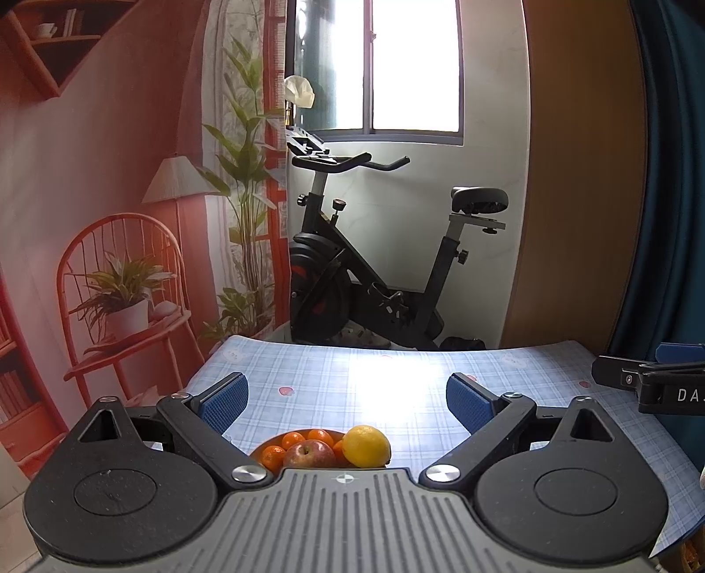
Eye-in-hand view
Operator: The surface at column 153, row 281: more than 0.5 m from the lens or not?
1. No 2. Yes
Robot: 2. Yes
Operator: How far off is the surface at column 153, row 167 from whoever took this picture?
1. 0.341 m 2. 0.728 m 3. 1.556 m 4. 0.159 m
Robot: 2. 0.728 m
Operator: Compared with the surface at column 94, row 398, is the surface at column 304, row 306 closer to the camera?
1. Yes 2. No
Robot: 2. No
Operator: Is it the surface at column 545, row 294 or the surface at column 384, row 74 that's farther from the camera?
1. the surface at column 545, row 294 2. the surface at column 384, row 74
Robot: 2. the surface at column 384, row 74
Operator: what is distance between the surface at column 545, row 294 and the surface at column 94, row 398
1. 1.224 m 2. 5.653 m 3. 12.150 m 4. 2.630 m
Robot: 1. 1.224 m
